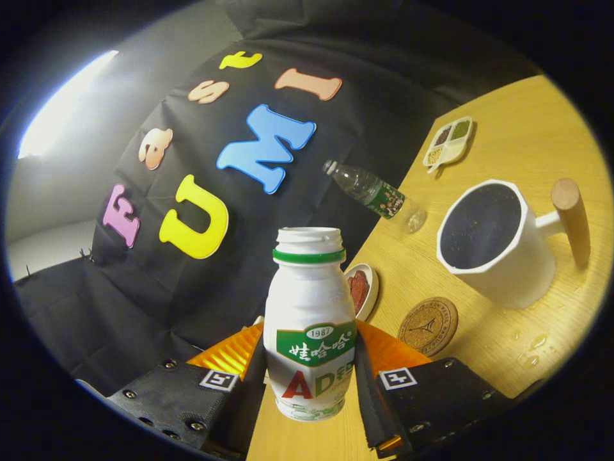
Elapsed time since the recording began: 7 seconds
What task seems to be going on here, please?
Picking up or placing a small bottle

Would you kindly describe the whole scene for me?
A gripper with orange fingers holds a small white bottle with a green label above a light wooden table. On the table are a white mug with a wooden handle, a clear plastic bottle, a round brown coaster and some small dishes. Behind them, colourful letters are fixed to a black cloth backdrop.

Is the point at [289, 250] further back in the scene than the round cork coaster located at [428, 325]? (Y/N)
N

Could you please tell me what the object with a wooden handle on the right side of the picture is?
A white mug with dark contents

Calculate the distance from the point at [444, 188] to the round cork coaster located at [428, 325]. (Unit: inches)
14.6

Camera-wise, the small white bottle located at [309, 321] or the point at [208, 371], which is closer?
point at [208, 371]

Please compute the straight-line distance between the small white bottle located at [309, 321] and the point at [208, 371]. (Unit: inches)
2.2

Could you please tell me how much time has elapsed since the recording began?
7 seconds

